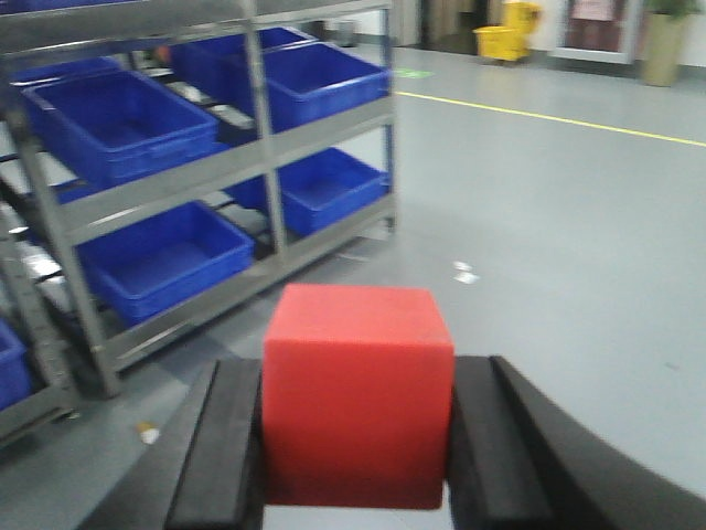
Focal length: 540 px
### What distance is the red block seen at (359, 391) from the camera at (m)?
Approximately 0.10m.

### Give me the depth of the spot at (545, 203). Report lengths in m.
I'd say 2.49m.

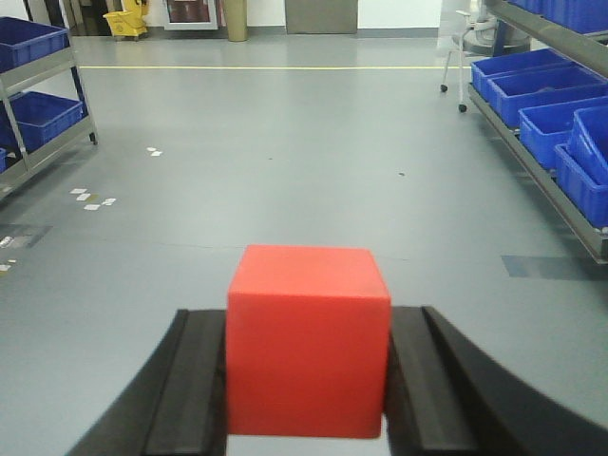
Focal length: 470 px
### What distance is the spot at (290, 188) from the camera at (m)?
Approximately 2.29m.

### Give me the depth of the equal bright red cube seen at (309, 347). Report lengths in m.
I'd say 0.10m.

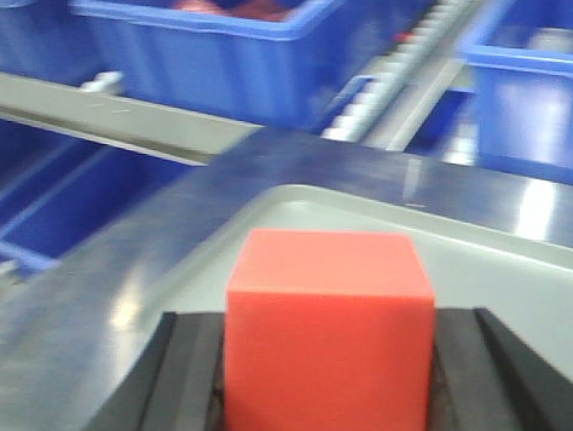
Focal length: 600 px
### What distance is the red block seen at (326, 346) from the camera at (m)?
Approximately 0.10m.

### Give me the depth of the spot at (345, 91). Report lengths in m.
I'd say 0.79m.

